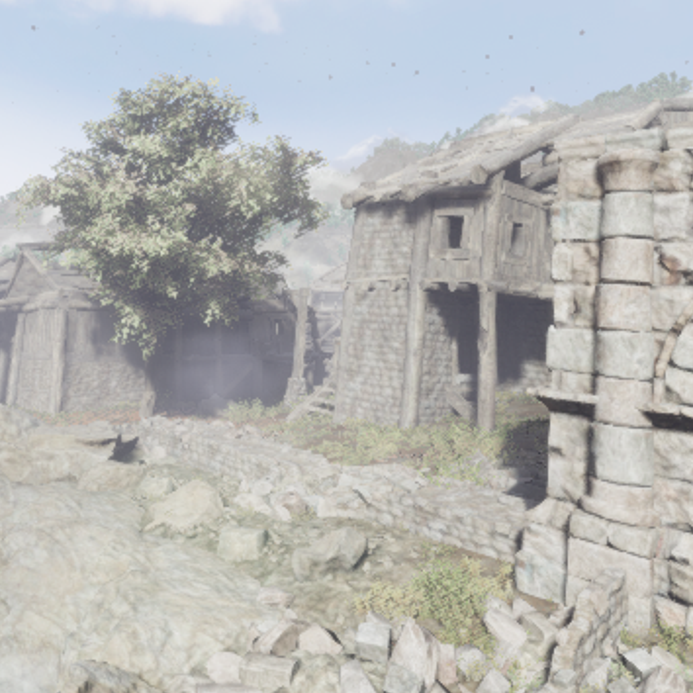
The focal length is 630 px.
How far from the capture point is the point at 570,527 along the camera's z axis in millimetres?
9435

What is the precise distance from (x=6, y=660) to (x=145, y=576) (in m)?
2.29

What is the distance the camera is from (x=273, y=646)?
8.56 meters

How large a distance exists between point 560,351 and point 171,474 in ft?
33.4

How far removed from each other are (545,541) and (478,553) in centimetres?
158

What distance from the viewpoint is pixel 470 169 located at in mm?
17932

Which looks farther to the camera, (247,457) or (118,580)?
(247,457)

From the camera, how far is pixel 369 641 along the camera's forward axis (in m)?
8.55

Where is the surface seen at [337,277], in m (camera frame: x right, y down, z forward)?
(-1.47, -8.64, 76.50)

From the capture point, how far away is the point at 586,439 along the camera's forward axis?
32.2 ft

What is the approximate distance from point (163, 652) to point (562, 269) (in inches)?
301

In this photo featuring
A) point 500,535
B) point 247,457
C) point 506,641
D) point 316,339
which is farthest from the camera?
point 316,339

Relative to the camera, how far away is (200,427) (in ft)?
62.2

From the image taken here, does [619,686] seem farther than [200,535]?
No

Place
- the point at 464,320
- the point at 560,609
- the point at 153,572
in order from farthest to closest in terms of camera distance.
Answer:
1. the point at 464,320
2. the point at 153,572
3. the point at 560,609

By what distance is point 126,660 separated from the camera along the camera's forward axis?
8.05 metres

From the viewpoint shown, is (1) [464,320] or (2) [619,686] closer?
(2) [619,686]

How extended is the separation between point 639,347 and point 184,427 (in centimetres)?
1367

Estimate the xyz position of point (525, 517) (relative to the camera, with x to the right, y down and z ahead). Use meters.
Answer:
(2.44, 2.37, 10.00)

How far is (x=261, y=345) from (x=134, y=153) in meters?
16.1

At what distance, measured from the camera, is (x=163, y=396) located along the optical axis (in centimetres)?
2906

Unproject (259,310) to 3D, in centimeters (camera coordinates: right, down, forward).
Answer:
(-517, -215, 3585)

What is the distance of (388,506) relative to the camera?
40.1 ft
